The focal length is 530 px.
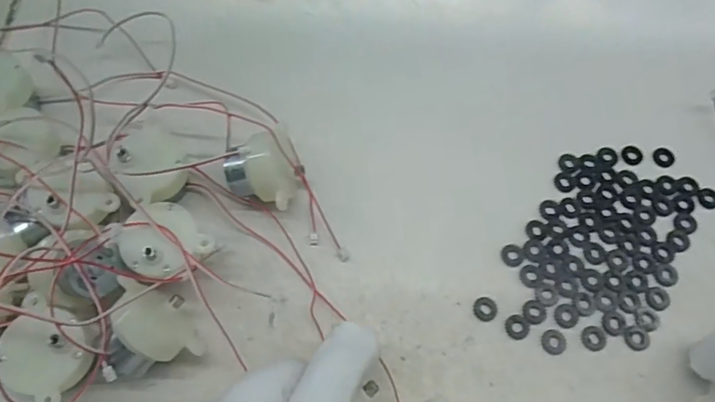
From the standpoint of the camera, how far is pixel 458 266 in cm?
24.4

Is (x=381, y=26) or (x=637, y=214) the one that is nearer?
(x=637, y=214)

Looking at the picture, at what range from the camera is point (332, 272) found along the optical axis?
0.243 meters

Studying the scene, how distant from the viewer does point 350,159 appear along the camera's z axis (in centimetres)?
26.9

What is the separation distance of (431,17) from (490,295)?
0.165m

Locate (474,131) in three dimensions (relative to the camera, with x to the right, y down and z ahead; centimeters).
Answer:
(6.0, -3.6, 27.3)

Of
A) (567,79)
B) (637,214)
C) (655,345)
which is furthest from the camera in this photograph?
(567,79)

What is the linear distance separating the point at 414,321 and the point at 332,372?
5.7 centimetres

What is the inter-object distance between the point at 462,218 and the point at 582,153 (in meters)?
0.073

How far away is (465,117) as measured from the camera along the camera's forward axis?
0.908 feet

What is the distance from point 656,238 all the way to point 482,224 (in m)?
0.082

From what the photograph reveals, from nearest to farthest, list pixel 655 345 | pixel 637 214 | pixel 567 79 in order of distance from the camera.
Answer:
pixel 655 345, pixel 637 214, pixel 567 79

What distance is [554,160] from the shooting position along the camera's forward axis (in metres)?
0.267

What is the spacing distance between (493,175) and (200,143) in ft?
0.493

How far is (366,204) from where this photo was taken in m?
0.259

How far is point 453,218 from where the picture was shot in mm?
254

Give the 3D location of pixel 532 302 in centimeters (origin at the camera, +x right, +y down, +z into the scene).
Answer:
(7.9, 4.6, 23.8)

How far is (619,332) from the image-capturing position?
0.767 ft

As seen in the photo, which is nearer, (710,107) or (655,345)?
(655,345)

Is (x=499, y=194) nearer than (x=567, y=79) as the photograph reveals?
Yes

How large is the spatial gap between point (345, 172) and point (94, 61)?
0.492 ft

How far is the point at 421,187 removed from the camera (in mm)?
262

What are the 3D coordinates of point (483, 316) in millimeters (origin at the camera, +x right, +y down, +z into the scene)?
(56, 52, 235)
